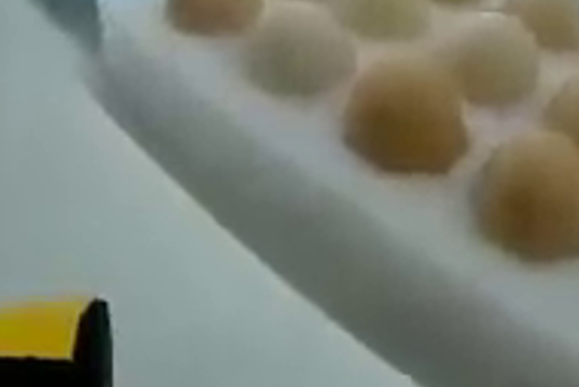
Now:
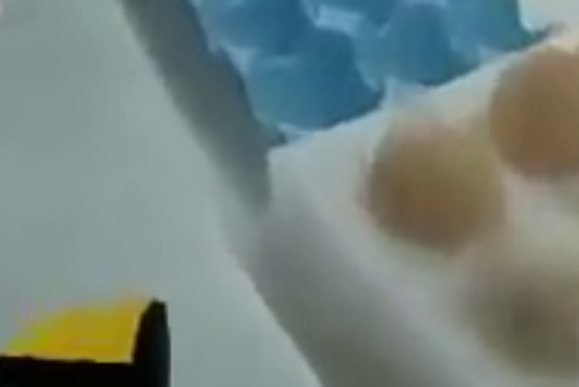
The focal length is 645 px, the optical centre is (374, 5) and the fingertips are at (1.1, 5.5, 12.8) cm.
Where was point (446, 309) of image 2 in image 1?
[309, 141]
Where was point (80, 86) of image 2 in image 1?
out of view
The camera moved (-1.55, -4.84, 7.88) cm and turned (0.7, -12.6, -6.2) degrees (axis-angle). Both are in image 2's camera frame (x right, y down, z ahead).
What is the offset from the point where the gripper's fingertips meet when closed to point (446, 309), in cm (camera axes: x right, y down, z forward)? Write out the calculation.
Same point in image 1: (309, 141)
Lens distortion: too large to triangulate
Estimated depth: about 15.6 cm
Right of the camera: about 1.9 cm
Down from the camera: about 8.0 cm
From the fingertips = (right, down, depth) - fingertips = (1.9, 8.0, 15.6) - (1.1, 5.5, 12.8) = (0.8, 2.5, 2.8) cm
Is that point where the fingertips would close? no
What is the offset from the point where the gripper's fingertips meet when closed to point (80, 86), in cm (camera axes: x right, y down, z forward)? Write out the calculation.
Same point in image 1: out of view, so can't triangulate
Estimated depth: about 25.7 cm
Right of the camera: about -12.7 cm
Down from the camera: about 3.5 cm
From the fingertips = (right, down, depth) - fingertips = (-12.7, 3.5, 25.7) - (1.1, 5.5, 12.8) = (-13.8, -2.0, 12.9) cm
Is that point where the fingertips would close? no
